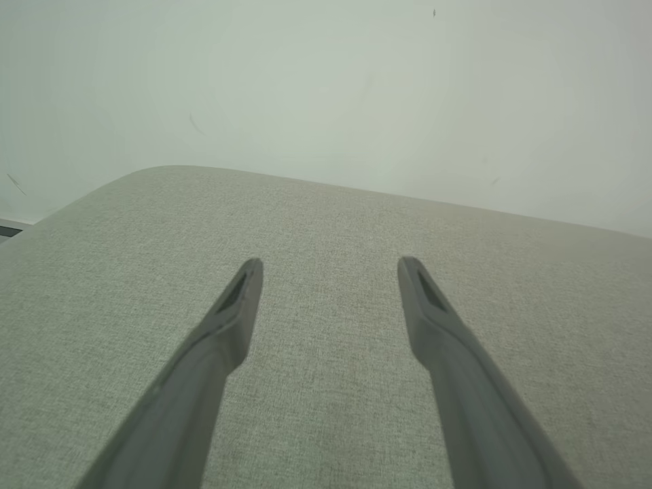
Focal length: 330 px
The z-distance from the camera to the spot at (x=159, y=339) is 213 mm.
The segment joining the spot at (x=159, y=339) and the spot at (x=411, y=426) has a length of 167 mm.
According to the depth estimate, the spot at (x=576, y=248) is 379 mm from the camera.
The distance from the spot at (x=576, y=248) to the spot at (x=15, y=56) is 956 mm.
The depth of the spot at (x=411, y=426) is 183 mm.
